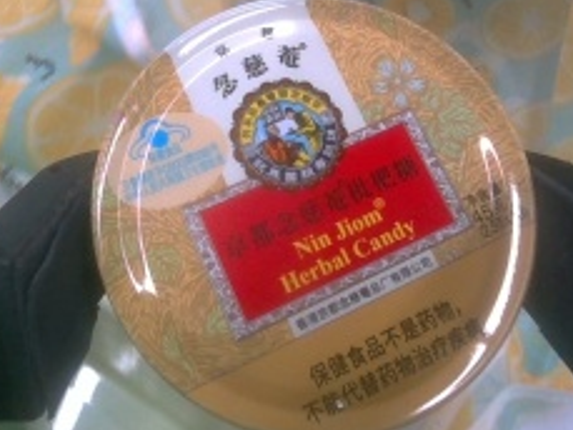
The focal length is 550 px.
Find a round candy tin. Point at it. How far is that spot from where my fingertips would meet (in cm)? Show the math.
Where the fingertips would meet: at (299, 186), depth ≈ 11.4 cm
Round candy tin: at (314, 188), depth ≈ 7.4 cm
Ahead = object depth - fingertip depth = 7.4 - 11.4 = -4.0 cm
Right of the fingertips ≈ -0.1 cm
Down from the fingertips ≈ -0.2 cm
Distance = √(ahead² + right² + down²) = √((-4.0)² + (-0.1)² + (-0.2)²) = 4.0 cm
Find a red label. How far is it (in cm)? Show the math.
Location: (294, 238)
Opposite edges: (223, 270), (433, 176)
Span in pixels = √((433 - 223)² + (270 - 176)²) = 230 px
Real span ≈ 3.1 cm
Depth = focal length · real span / span in pixels = 550 · 3.1 / 230 = 7.4 cm
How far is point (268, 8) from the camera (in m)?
0.079
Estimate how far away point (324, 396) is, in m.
0.069
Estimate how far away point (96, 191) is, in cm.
7.3
